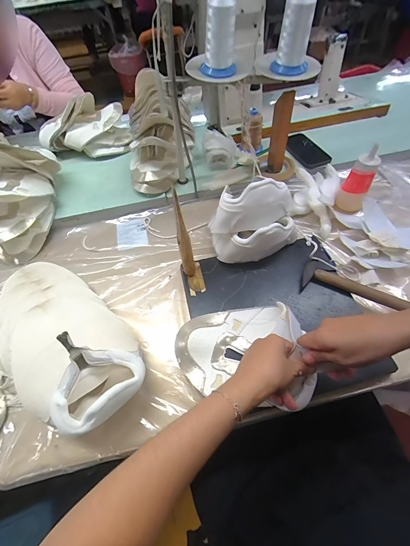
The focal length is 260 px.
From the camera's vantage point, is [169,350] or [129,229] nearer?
[169,350]

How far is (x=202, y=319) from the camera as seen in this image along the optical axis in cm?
47.5

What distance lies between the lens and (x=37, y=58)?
85.9 centimetres

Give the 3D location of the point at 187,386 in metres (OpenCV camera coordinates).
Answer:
(-0.029, 0.192, 0.433)

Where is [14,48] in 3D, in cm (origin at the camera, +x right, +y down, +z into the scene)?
(-63.2, -74.5, 85.5)

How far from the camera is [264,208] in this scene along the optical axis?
487 millimetres

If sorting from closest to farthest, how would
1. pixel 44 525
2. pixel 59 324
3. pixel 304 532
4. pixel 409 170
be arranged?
pixel 304 532
pixel 59 324
pixel 44 525
pixel 409 170

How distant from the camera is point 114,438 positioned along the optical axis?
40.2 cm

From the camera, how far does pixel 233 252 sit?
1.669 feet

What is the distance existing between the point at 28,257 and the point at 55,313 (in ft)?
0.905

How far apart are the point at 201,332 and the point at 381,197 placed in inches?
22.61

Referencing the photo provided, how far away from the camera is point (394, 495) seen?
329mm

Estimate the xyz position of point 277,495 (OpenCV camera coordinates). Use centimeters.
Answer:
(10.7, 33.2, 38.4)

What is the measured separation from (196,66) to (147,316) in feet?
1.654

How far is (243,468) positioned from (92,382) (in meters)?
0.316

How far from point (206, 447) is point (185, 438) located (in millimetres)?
21

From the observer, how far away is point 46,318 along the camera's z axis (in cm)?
43.5

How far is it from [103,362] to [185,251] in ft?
0.746

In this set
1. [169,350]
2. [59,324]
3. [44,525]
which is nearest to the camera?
[59,324]

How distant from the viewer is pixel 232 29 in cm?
44.3

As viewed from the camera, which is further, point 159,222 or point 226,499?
point 159,222

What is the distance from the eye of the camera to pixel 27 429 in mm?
416

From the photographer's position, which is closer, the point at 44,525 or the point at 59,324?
the point at 59,324
